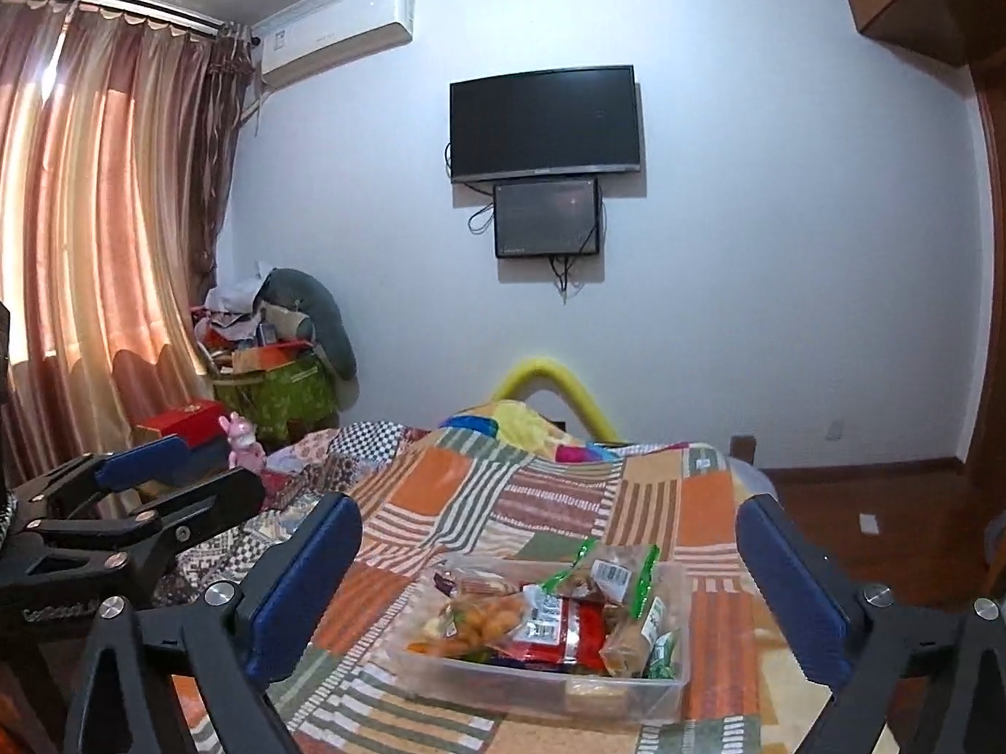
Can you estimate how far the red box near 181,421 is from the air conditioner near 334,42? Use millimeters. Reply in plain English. A string stretched from the air conditioner near 334,42 to the red box near 181,421 would measure 1674 mm.
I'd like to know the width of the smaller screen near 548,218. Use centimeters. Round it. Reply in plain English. The real width of the smaller screen near 548,218 is roughly 40 cm.
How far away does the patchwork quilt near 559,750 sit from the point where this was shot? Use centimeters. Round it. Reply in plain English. From where the picture was taken, the patchwork quilt near 559,750 is about 27 cm away.
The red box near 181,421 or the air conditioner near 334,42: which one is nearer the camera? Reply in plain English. When the red box near 181,421 and the air conditioner near 334,42 are compared by distance to the camera, the closer is the red box.
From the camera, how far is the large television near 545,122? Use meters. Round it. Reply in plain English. The estimated depth of the large television near 545,122 from the camera is 1.46 m.
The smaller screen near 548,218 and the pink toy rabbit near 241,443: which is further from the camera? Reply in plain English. Comparing the smaller screen near 548,218 with the pink toy rabbit near 241,443, the object at greater depth is the smaller screen.
